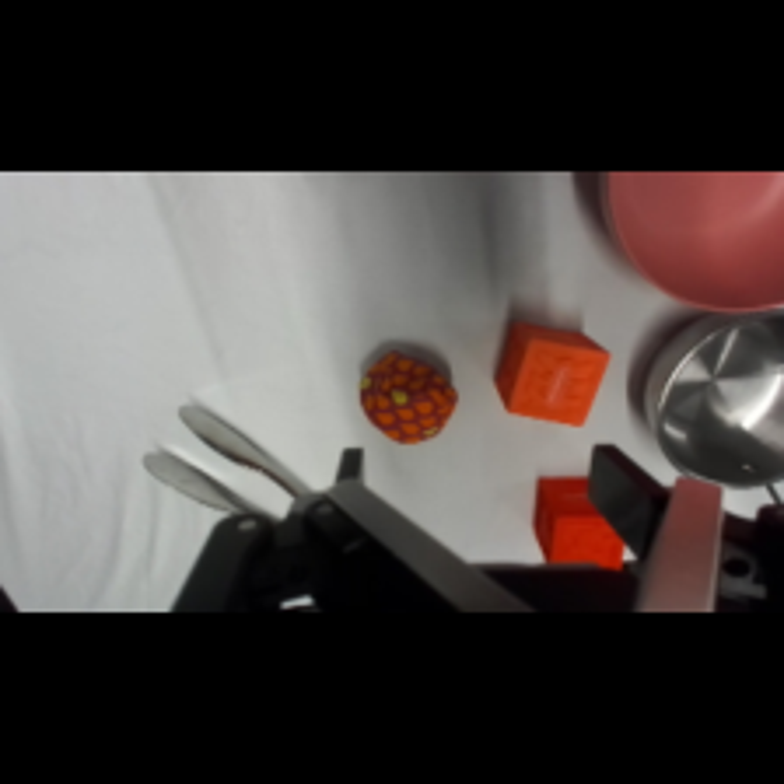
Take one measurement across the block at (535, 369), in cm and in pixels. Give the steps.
Physical size: about 7.3 cm
Endpoints: (497, 362), (600, 382)
Size in pixels = sqrt((600 - 497)^2 + (382 - 362)^2) = 105 px
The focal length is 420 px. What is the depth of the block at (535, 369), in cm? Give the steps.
Depth = focal length * physical size / size in pixels = 420 * 7.3 / 105 = 29.2 cm
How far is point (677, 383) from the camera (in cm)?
33.2
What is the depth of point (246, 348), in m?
0.339
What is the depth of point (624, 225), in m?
0.273
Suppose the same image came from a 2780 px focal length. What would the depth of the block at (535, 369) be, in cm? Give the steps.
Depth = focal length * physical size / size in pixels = 2780 * 7.3 / 105 = 193.3 cm
